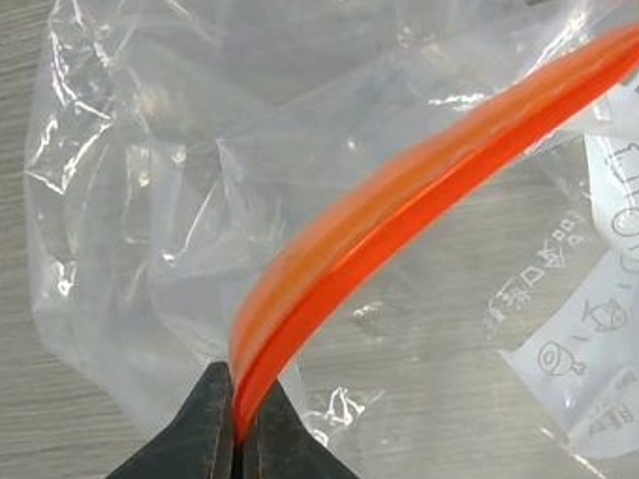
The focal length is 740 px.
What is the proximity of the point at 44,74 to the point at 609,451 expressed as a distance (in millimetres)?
291

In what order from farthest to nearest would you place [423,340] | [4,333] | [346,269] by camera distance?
1. [4,333]
2. [423,340]
3. [346,269]

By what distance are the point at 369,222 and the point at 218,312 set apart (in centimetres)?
20.8

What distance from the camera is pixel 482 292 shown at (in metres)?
0.311

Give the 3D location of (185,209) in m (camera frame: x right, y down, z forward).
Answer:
(-0.058, -0.013, 0.315)

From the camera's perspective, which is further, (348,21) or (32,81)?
(32,81)

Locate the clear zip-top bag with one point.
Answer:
(209, 124)

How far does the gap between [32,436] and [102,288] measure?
0.089 meters

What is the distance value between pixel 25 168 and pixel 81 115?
1.47 inches

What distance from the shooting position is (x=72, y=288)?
12.86 inches

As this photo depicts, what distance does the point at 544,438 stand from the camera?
0.314 metres

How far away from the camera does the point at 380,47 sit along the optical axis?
30.1cm

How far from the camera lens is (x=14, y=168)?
33.0 cm

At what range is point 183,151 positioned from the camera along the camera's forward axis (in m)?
0.313

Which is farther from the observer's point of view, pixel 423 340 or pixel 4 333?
pixel 4 333

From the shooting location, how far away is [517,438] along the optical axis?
0.315 metres

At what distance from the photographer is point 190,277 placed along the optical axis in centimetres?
31.6

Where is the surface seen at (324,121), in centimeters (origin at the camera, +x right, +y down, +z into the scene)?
(0.1, -4.8, 30.8)
